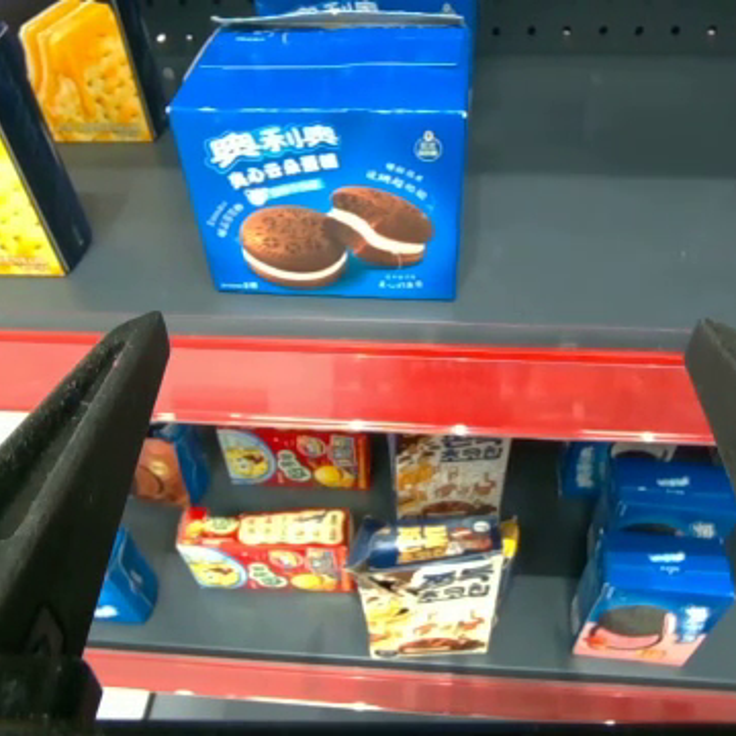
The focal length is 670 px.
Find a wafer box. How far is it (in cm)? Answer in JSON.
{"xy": [80, 37], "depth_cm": 33.3}
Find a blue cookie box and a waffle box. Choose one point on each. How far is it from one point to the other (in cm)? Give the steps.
Blue cookie box: at (125, 602), depth: about 56.7 cm
Waffle box: at (322, 101), depth: about 21.8 cm
Gap in the image plane: about 34.2 cm
Depth gap = 56.7 - 21.8 = 34.9 cm
Straight-line distance = sqrt(gap in the image plane^2 + depth gap^2) = sqrt(34.2^2 + 34.9^2) = 48.9 cm
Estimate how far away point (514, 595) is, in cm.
60.6
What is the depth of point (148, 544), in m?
0.631
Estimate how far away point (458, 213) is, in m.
0.239
